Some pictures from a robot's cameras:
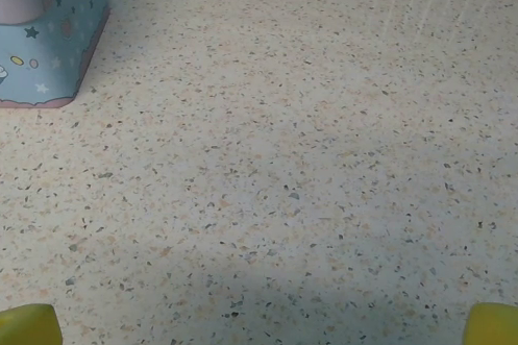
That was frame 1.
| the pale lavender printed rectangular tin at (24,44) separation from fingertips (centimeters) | 20.4 |
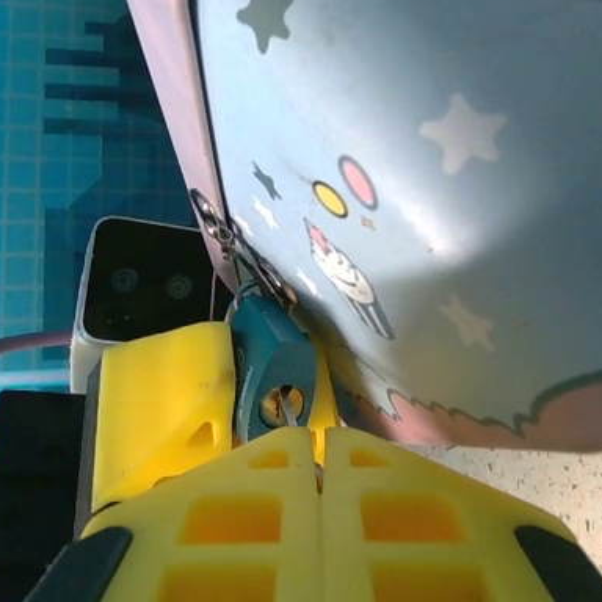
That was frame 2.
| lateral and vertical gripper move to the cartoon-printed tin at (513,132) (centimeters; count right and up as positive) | (1.8, 5.5) |
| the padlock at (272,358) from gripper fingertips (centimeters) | 2.2 |
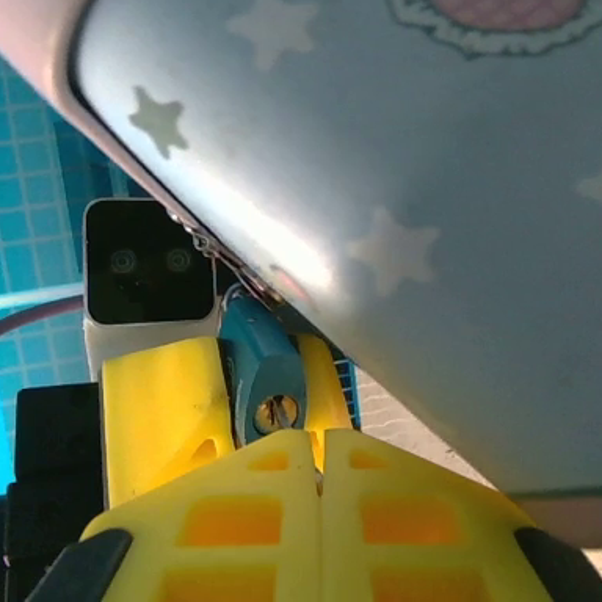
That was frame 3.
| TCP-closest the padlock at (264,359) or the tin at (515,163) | padlock |
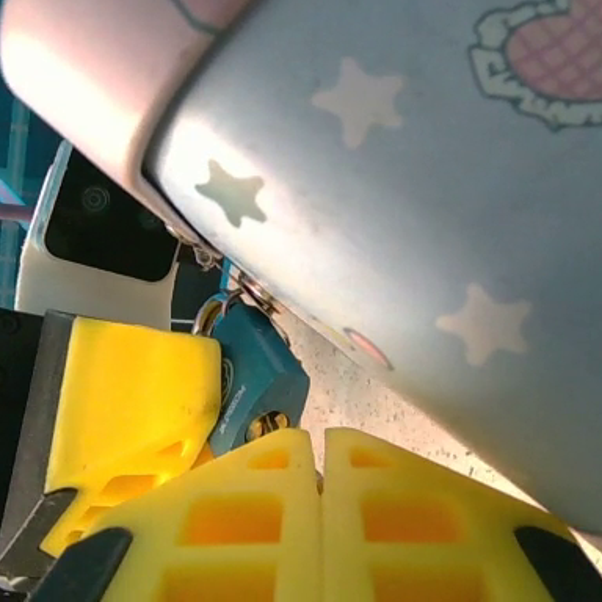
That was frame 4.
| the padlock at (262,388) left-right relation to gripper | left |
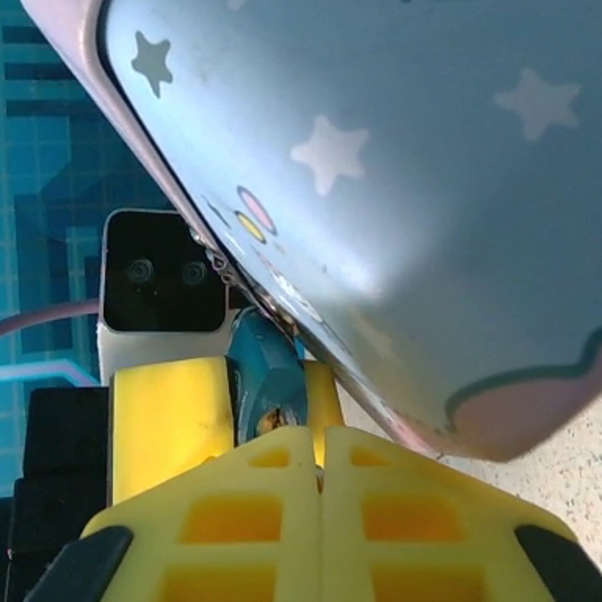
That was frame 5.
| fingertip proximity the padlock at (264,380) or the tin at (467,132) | padlock |
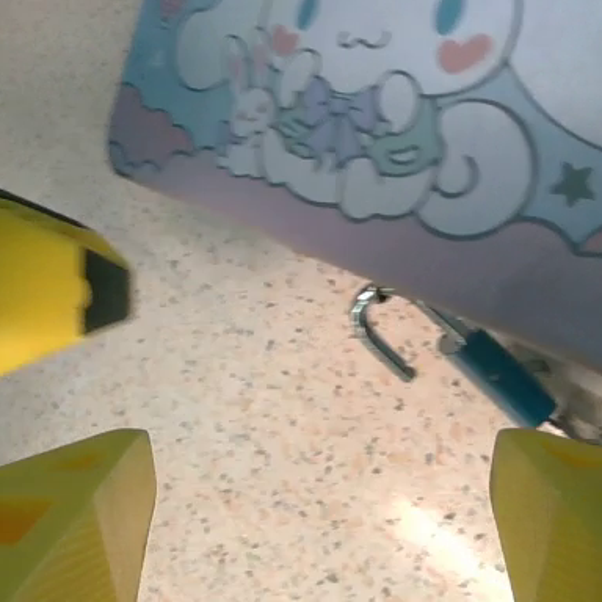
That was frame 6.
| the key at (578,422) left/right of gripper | right |
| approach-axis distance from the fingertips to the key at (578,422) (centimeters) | 4.3 |
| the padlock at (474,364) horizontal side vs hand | right |
